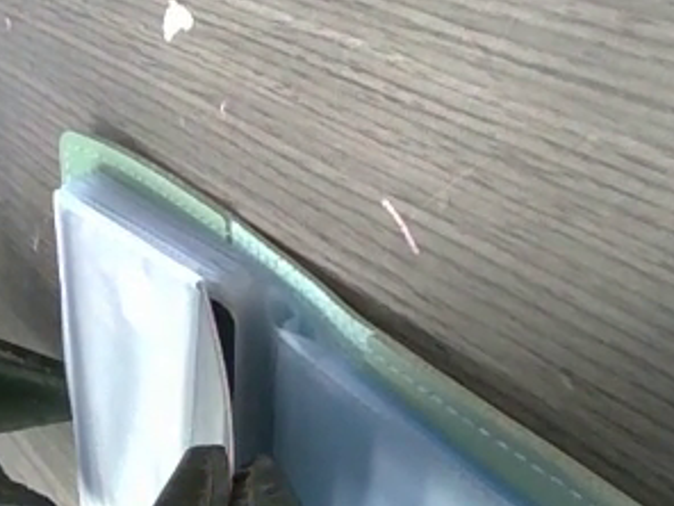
Can you tell how far the spot at (224, 295) is from the camera (cm)? Number only.

17.2

Can you tell how far the spot at (524, 215) is from the camera (cm)? Number only.

12.7

Can you tell how far the spot at (499, 454) is from the camera (cm)? Number only.

13.7

Can you tell how far the spot at (547, 140) is from the camera (cm)? Number only.

12.1

